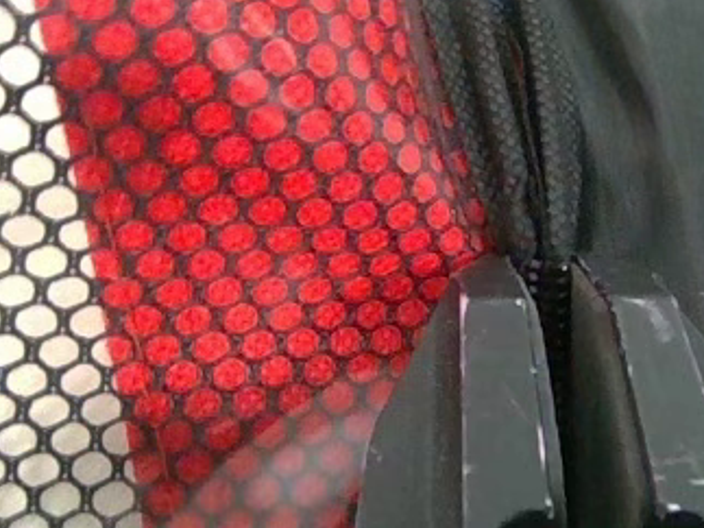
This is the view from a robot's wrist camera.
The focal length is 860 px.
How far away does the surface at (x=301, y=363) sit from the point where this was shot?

104 millimeters.

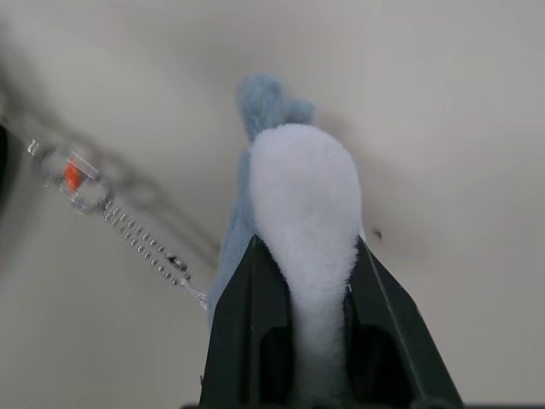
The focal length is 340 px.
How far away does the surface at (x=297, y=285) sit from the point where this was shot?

67 millimeters.

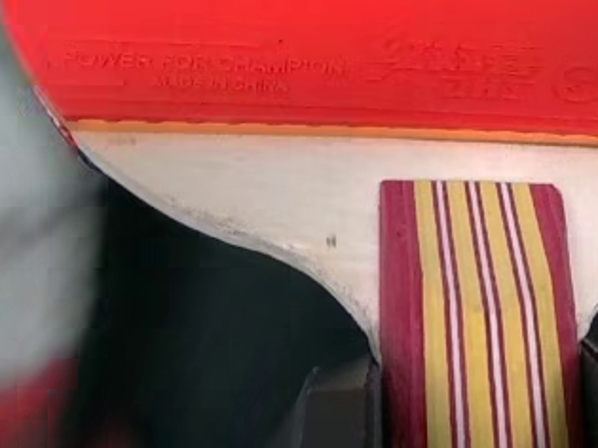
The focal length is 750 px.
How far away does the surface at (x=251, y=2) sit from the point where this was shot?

109 millimeters.

